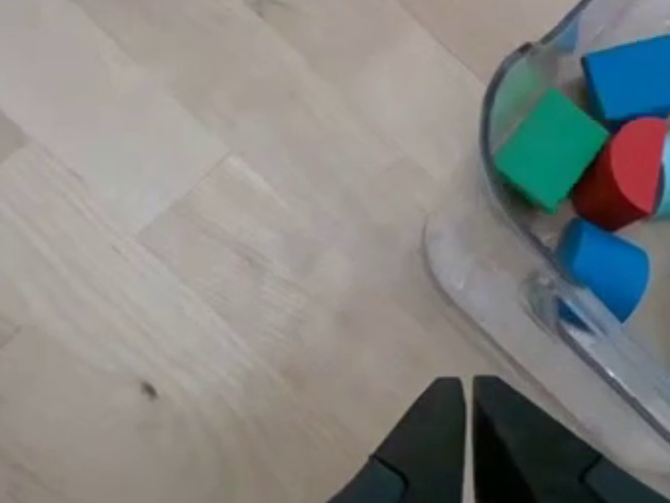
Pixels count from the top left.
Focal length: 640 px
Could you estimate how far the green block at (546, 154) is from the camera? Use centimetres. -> 24.2
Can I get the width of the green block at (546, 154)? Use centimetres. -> 3.0
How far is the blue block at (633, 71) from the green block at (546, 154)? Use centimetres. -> 5.7
